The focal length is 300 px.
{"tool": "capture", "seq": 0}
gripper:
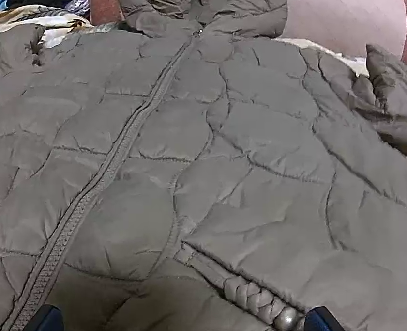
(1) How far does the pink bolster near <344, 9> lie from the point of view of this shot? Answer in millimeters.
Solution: 511 millimeters
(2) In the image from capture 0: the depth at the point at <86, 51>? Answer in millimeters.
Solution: 370 millimeters
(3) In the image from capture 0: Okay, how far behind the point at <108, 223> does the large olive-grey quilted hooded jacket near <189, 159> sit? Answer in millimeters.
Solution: 49 millimeters
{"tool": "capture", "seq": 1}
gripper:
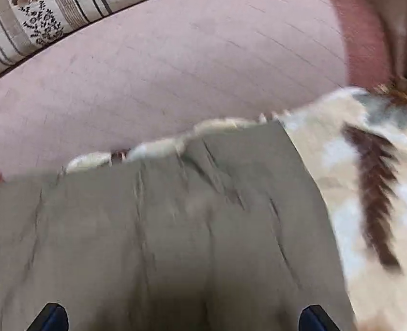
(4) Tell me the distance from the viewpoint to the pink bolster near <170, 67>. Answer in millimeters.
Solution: 403 millimeters
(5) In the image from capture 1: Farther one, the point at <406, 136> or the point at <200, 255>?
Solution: the point at <406, 136>
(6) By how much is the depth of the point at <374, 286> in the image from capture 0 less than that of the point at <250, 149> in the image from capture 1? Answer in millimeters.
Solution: 106 millimeters
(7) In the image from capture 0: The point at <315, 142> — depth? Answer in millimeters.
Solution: 229 millimeters
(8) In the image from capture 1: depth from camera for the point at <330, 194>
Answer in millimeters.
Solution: 291 millimeters
